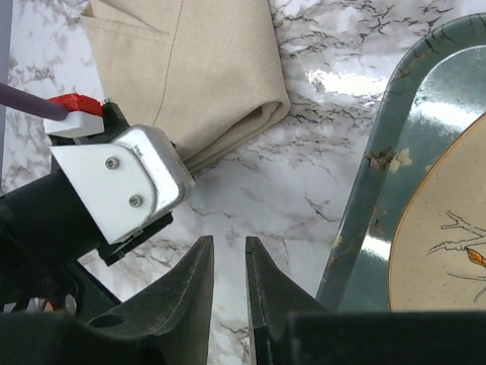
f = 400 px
What is the forward (approach-axis) distance from the jaw tips to the plate @ column 479, row 239? Answer in a sentence.
=> Moving straight along its axis, the tool tip reaches the level of the plate @ column 479, row 239 after 28 mm.
Tell me how far the end effector's fingertips are from the cloth @ column 178, row 19. Answer in a sentence.
=> The cloth @ column 178, row 19 is located 289 mm from the end effector's fingertips.
How big is the sideways gap from the hand to the plate @ column 479, row 239, and which way? Answer in a sentence.
=> The side-to-side move that centers the gripper on the plate @ column 479, row 239 is 124 mm to the right.
